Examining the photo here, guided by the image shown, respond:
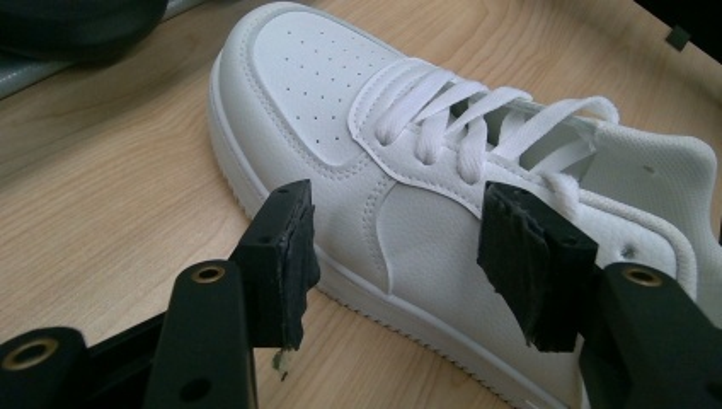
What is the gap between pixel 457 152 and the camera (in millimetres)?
125

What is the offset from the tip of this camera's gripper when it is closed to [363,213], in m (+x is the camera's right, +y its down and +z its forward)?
(-0.009, 0.001, 0.025)

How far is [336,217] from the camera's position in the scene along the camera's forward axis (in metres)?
0.137

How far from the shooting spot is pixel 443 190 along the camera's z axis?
11.7 cm

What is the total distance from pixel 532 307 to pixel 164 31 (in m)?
0.231

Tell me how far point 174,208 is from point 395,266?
0.340 ft

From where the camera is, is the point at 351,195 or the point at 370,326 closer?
the point at 351,195

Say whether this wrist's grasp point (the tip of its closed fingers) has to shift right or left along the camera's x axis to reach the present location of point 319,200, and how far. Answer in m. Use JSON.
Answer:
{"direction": "left", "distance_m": 0.025}

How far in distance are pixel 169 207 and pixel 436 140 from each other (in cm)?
12.1

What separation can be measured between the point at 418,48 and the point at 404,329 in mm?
198

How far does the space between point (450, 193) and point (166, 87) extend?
0.533ft

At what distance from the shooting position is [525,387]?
12.9 centimetres

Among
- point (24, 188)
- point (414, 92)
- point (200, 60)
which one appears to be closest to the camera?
point (414, 92)

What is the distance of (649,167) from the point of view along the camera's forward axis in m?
0.124

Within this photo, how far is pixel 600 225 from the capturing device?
94 mm

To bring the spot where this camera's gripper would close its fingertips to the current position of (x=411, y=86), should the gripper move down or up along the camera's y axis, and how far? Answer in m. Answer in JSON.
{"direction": "up", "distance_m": 0.046}

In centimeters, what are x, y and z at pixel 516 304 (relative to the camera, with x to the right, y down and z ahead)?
(3.6, 2.3, 8.4)

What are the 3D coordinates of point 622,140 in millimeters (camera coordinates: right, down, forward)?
(88, -22, 124)

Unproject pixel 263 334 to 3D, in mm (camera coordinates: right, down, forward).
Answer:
(-20, 27, 76)

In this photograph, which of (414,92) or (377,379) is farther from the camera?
(377,379)

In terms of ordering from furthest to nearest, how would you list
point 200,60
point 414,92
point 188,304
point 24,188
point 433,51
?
1. point 433,51
2. point 200,60
3. point 24,188
4. point 414,92
5. point 188,304

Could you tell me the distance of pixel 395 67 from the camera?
0.494 ft

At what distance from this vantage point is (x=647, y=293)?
0.063 m

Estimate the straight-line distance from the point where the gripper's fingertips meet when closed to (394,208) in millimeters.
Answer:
23

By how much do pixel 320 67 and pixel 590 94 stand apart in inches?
10.19

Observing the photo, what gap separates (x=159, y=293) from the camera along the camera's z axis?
150 mm

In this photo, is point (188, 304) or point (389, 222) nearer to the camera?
point (188, 304)
